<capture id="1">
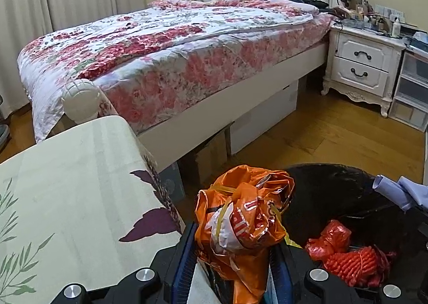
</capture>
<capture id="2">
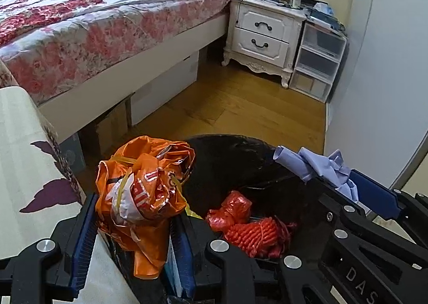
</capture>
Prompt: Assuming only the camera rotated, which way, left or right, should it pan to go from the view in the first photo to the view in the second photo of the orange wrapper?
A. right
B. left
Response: A.

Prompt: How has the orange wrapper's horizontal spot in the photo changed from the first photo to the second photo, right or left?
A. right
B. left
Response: B.

